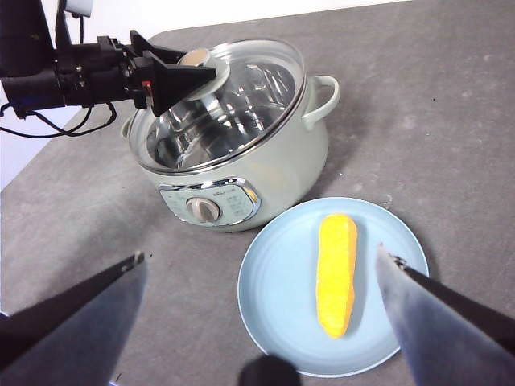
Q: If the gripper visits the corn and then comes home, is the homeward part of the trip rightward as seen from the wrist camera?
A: no
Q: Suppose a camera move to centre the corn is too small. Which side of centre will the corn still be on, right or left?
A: right
